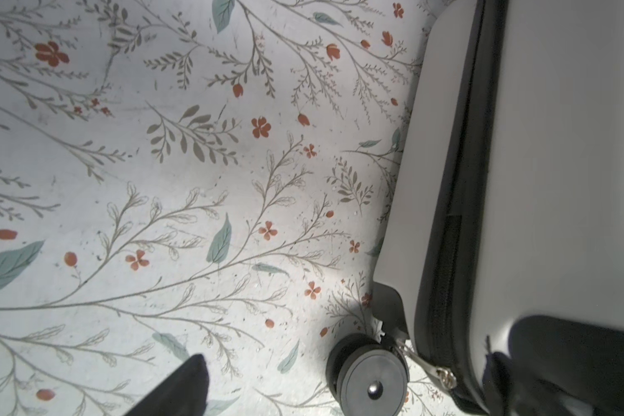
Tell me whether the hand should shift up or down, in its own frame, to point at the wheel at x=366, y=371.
down
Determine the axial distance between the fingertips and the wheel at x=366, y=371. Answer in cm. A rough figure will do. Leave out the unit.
8
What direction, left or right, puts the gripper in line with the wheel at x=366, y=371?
right
